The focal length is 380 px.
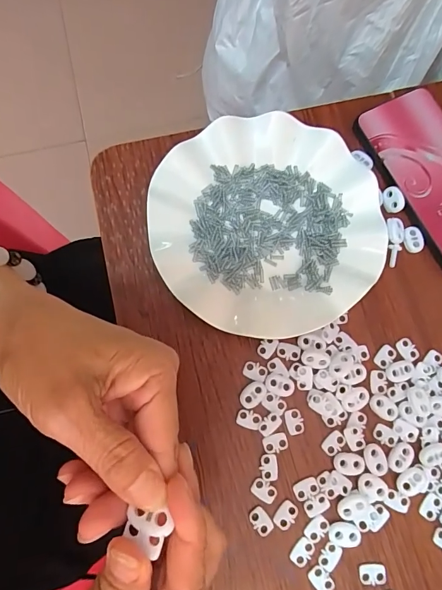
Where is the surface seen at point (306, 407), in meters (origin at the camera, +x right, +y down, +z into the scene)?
(0.066, 0.088, 0.292)

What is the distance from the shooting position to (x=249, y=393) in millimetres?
292

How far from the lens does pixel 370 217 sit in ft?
1.008

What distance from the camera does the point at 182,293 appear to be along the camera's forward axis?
28.7cm

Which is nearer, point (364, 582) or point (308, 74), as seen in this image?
point (364, 582)

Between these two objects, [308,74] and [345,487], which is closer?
[345,487]

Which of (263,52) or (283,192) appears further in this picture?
(263,52)

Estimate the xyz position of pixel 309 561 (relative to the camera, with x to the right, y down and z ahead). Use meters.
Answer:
(0.063, 0.192, 0.271)

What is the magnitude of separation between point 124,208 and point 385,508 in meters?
0.315

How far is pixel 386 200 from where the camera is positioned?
327 mm

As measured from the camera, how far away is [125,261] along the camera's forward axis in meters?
0.317

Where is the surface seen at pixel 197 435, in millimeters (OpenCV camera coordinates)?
(-18, 108, 290)

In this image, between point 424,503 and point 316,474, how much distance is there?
82 mm

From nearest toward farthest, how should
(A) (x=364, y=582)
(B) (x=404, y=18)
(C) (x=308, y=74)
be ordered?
(A) (x=364, y=582), (B) (x=404, y=18), (C) (x=308, y=74)

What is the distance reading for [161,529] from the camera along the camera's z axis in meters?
0.163

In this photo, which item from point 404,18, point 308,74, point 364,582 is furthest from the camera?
point 308,74

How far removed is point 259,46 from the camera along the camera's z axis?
62.1 centimetres

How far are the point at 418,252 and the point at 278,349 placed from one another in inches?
5.84

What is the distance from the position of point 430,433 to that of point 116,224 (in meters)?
0.302

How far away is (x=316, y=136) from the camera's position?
32.3 centimetres

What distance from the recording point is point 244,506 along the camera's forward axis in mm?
278

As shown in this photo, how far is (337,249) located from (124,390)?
8.33 inches

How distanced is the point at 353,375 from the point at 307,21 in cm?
50.4
